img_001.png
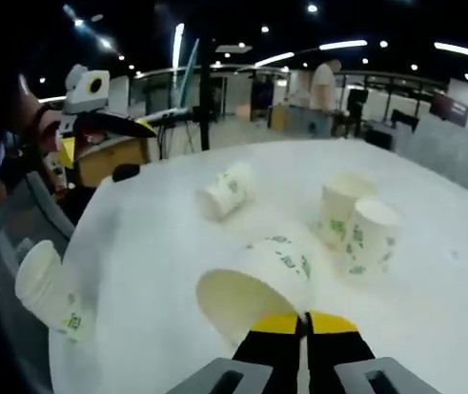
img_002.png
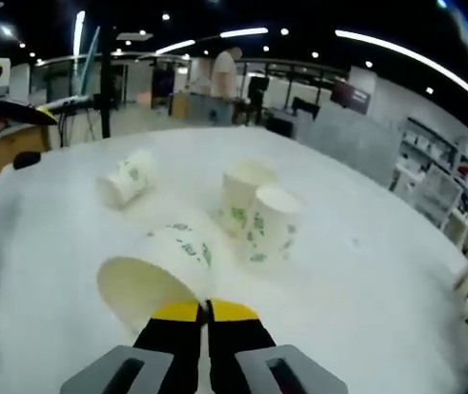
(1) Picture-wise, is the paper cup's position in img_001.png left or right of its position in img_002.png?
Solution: right
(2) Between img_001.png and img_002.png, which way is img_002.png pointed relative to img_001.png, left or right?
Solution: right
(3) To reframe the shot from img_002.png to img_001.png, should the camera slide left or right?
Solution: left
